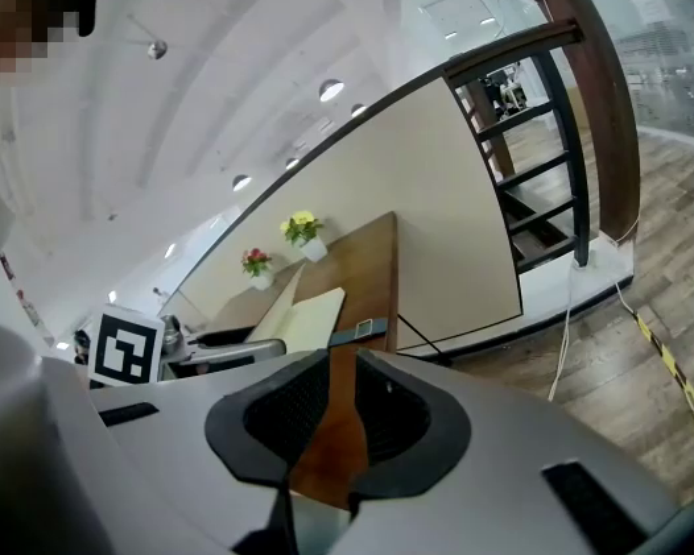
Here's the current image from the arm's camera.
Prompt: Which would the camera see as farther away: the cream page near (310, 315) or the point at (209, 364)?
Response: the cream page near (310, 315)

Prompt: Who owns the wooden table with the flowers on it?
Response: The photo can't tell.

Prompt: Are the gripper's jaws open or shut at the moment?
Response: The gripper is partly open, with a gap between its two black fingers.

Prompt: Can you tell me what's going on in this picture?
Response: A gripper with black fingers faces a wooden table holding an open book and two potted flowers beside a cream partition, in a bright room with a wood-look floor.

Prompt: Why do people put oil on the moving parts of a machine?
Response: Oil reduces friction, so the parts move smoothly and wear out more slowly.

